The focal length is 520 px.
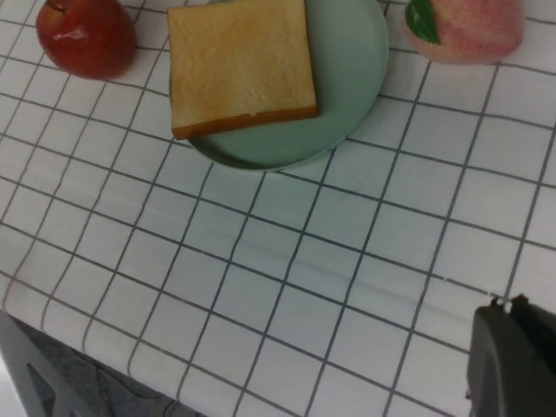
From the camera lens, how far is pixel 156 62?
0.49m

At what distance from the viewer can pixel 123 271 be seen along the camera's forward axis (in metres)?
0.44

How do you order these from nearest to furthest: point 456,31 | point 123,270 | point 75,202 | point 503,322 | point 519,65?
point 503,322 < point 456,31 < point 519,65 < point 123,270 < point 75,202

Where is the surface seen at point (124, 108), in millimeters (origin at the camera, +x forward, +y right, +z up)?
(489, -139, 92)

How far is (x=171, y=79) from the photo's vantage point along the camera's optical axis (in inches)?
17.06

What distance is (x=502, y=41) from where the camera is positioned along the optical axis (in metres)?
0.34

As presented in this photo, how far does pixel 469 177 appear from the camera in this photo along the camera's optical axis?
0.35 m

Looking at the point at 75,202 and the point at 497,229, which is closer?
the point at 497,229

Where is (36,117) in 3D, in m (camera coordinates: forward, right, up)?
(0.530, -0.236, 0.089)

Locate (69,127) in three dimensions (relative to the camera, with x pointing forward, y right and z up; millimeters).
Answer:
(509, -196, 77)

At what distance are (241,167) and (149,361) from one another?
0.16 meters

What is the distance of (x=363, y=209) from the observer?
0.38 metres

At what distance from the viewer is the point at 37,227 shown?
487mm

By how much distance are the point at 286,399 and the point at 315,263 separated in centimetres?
9.5

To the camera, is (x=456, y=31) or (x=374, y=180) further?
(x=374, y=180)

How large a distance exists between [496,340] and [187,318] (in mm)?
333

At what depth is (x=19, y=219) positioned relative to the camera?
19.62 inches

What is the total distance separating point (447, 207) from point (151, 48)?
313 millimetres

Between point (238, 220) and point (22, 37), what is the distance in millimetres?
346

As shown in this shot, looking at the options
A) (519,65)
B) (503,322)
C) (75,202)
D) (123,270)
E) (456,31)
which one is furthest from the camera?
(75,202)

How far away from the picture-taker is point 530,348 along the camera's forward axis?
9.0cm

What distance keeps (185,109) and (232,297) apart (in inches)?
5.91

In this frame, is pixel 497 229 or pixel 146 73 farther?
pixel 146 73
